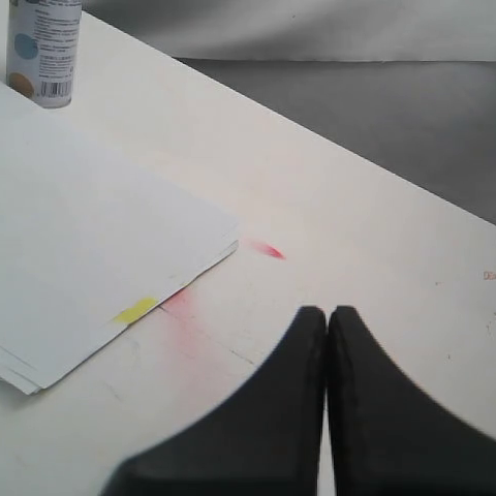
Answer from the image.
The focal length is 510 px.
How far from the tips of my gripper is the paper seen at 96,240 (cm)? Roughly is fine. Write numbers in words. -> Thirty-one centimetres
